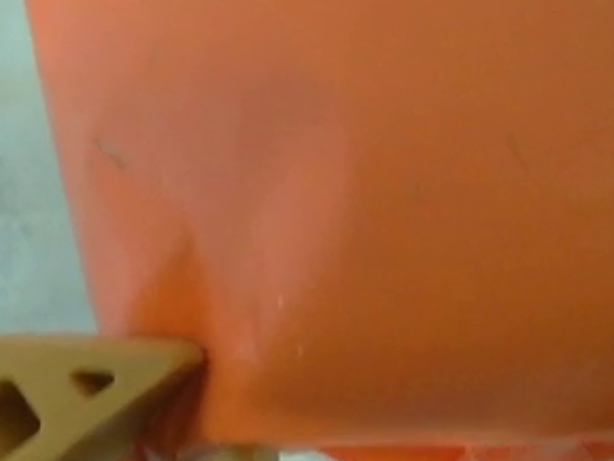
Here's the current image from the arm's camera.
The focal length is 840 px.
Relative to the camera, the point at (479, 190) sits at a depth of 7.3 cm.
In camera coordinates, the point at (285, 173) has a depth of 9.6 cm.
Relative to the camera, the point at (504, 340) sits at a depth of 7.4 cm.
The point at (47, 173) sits 42.4 cm from the camera.
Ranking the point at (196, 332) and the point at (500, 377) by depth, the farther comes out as the point at (196, 332).
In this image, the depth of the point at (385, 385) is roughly 9.0 cm.
